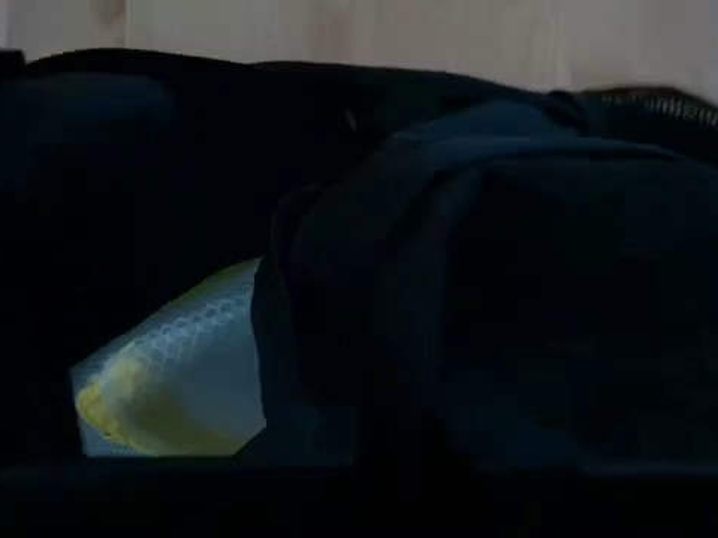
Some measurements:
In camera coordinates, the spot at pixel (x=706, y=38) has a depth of 0.328 m.
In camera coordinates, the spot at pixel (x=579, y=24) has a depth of 0.328 m.
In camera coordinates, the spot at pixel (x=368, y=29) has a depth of 0.328 m.
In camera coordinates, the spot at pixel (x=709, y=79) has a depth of 0.326 m.
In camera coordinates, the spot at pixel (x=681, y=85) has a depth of 0.325 m.
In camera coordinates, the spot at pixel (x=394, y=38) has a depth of 0.327 m.
